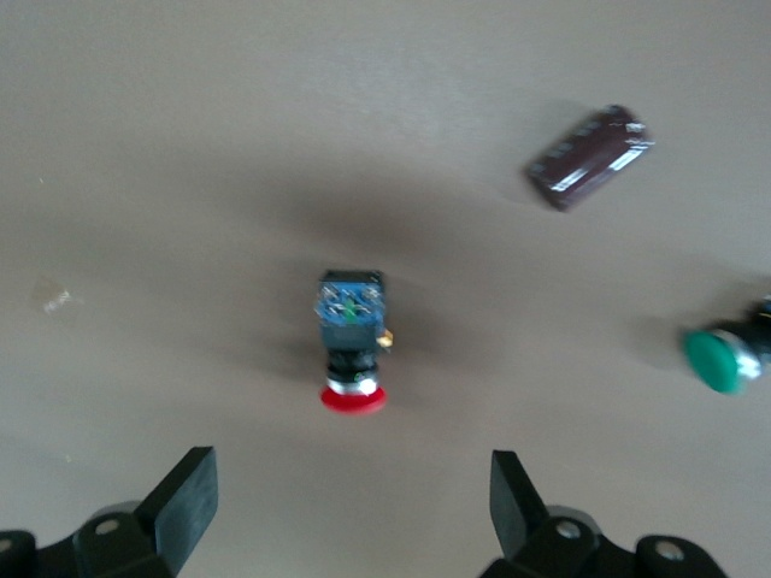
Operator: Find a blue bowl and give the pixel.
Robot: No blue bowl in view.
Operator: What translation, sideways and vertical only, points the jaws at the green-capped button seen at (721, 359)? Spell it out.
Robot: Right: twenty centimetres, up: one centimetre.
